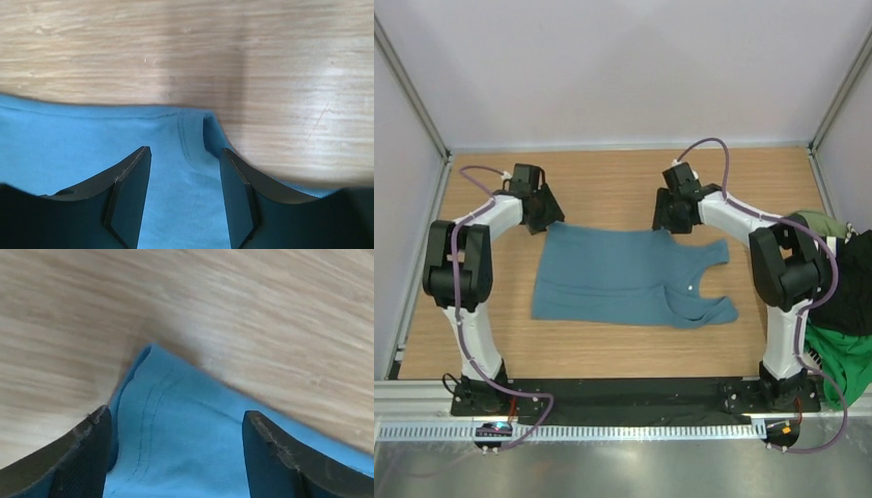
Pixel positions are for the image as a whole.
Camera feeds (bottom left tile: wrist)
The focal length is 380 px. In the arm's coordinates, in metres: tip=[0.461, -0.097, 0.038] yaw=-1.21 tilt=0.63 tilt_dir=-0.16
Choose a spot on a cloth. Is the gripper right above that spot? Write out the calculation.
Cloth: at (168, 483)
Spot straight below the gripper: (165, 395)
Offset right in the picture ~ 0.001 m
Offset up in the picture ~ -0.046 m
Picture right, in the arm's axes = (cos(yaw), sin(yaw)) = (cos(-1.21), sin(-1.21)) = (0.353, -0.936)
Picture up, in the arm's axes = (-sin(yaw), cos(yaw)) = (0.936, 0.353)
Move = offset right * picture right + offset up * picture up = 0.001 * (0.353, -0.936) + (-0.046) * (0.936, 0.353) = (-0.043, -0.017) m
Goal = tip + move = (0.461, -0.097) + (-0.043, -0.017) = (0.418, -0.114) m
Distance to move = sqrt((-0.043)**2 + (-0.017)**2) = 0.046 m
Lined up (within 0.02 m)? 0.046 >= 0.02, so no
